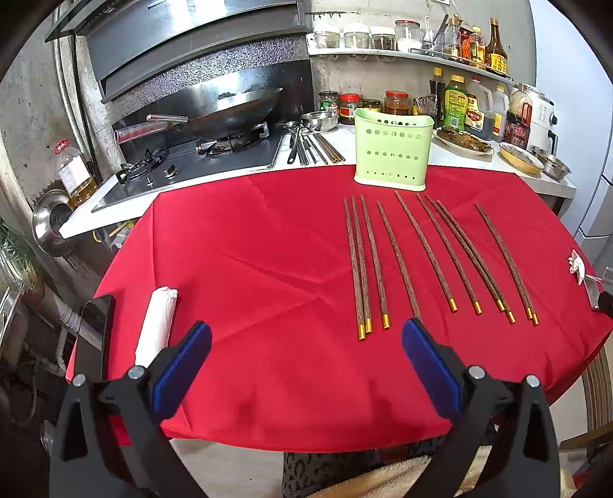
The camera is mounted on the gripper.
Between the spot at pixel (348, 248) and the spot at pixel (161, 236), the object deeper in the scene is the spot at pixel (161, 236).
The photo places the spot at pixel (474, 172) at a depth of 446 millimeters.
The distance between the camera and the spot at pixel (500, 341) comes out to 189 millimeters.
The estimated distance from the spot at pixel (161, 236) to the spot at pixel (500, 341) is 557 millimeters.
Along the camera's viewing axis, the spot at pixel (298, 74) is 657 millimeters out.
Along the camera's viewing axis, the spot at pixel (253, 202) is 422 millimeters out.
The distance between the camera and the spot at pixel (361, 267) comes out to 289 millimeters.
